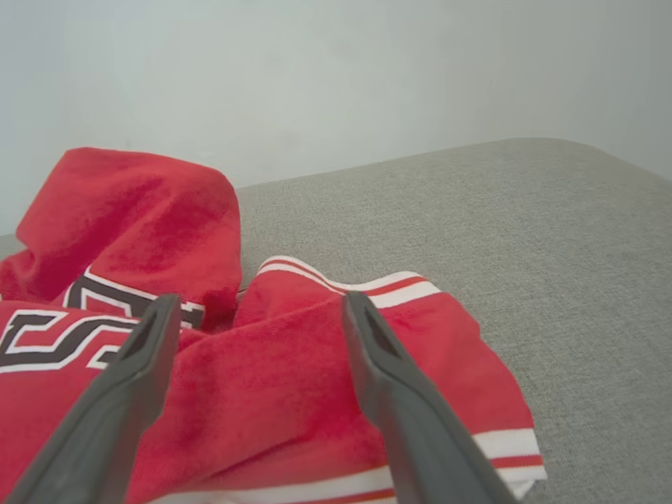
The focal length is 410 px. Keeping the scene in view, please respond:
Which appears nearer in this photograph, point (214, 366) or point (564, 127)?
point (214, 366)

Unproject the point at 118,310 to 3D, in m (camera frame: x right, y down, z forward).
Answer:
(-0.087, 0.023, 0.150)

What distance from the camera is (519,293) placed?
0.758 feet

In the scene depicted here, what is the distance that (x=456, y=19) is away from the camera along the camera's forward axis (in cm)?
54.0

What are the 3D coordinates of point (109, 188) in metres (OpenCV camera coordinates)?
(-0.103, -0.030, 0.175)

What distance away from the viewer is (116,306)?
0.151m

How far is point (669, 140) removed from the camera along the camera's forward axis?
665mm

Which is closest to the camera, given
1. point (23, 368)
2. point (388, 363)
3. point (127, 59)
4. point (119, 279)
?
point (388, 363)

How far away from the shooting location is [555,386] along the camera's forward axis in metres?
0.180

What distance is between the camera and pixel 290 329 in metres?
0.140

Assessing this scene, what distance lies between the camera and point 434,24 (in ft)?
1.765

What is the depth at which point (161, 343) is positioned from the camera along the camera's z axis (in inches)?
3.36

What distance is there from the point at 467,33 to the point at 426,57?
0.054 meters

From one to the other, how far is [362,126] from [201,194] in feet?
1.394

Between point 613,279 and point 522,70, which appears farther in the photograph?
point 522,70

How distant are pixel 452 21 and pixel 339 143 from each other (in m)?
0.193

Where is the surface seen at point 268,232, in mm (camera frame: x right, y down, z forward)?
(-51, -15, 304)

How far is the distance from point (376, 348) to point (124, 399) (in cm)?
5.3

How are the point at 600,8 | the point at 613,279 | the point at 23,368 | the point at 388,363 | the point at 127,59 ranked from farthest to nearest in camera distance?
the point at 600,8 > the point at 127,59 > the point at 613,279 > the point at 23,368 > the point at 388,363

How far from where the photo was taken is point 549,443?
0.158 metres

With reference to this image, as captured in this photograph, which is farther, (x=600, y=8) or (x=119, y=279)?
(x=600, y=8)

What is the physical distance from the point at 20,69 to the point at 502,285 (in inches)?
22.93

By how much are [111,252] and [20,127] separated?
1.569 ft
